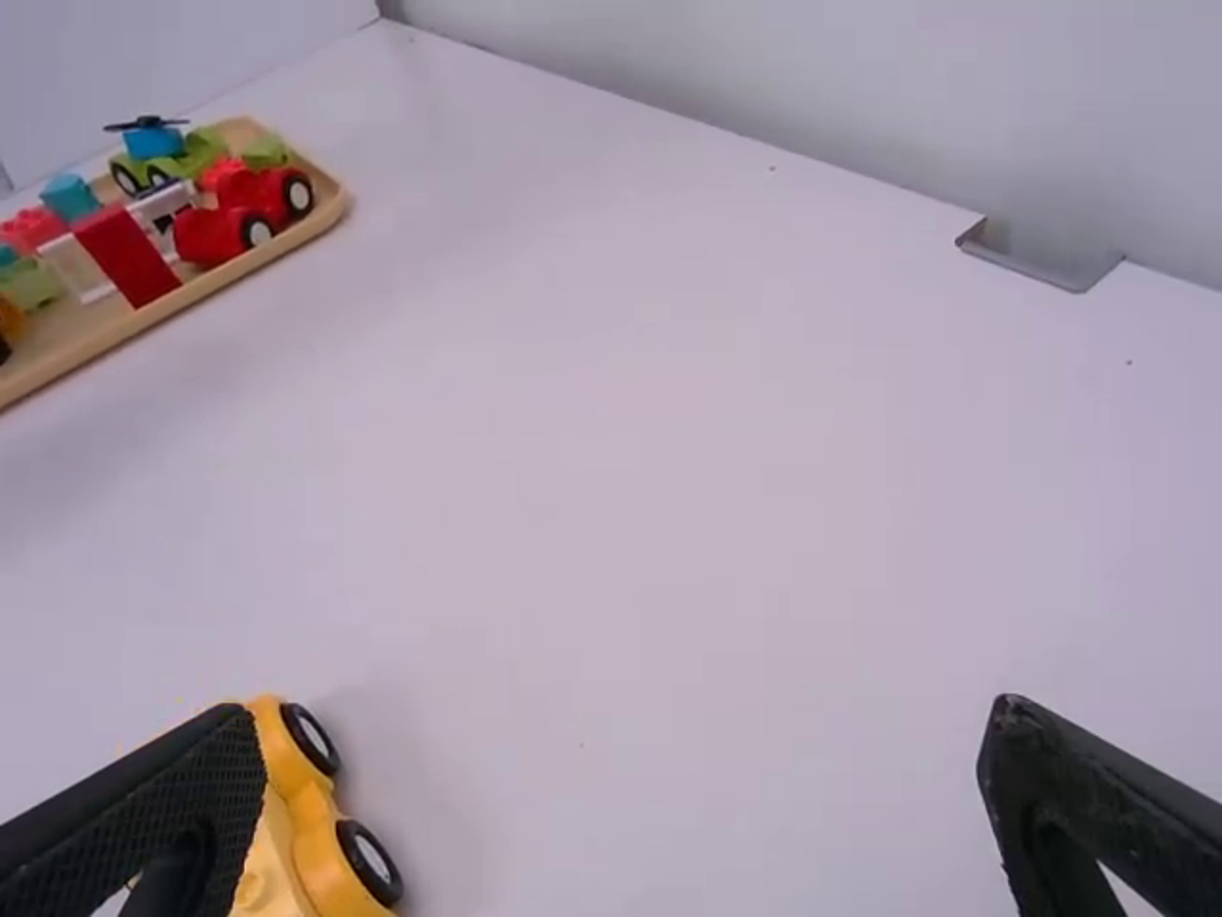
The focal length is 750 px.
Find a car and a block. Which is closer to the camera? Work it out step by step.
Car: at (159, 153), depth ≈ 55.9 cm
Block: at (111, 237), depth ≈ 42.8 cm
Depths: 42.8 < 55.9
Answer: block
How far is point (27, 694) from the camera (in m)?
0.292
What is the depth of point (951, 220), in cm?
37.0
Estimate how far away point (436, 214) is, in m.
0.481
